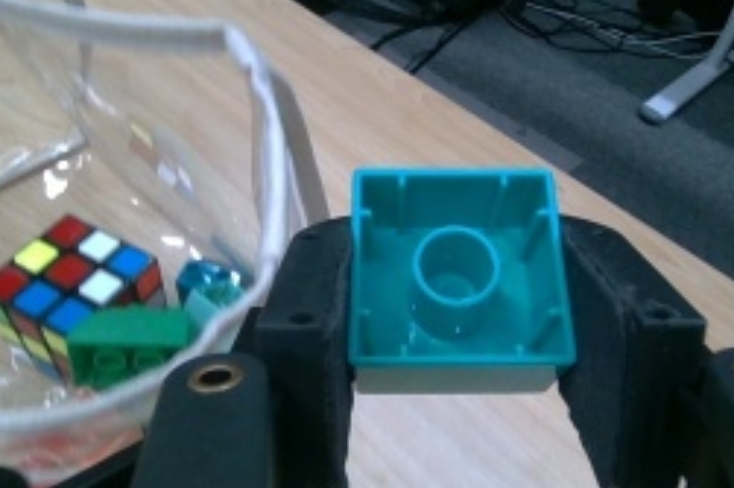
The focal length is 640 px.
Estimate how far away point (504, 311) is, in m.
0.10
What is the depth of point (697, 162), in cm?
157.1
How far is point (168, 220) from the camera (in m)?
0.39
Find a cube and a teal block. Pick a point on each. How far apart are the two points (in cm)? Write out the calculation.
Cube: at (74, 273), depth ≈ 29.1 cm
Teal block: at (466, 322), depth ≈ 9.4 cm
Gap across the image ≈ 15.9 cm
Depth gap = 29.1 - 9.4 = 19.7 cm
Distance = √(gap across the image² + depth gap²) = √(15.9² + 19.7²) = 25.3 cm
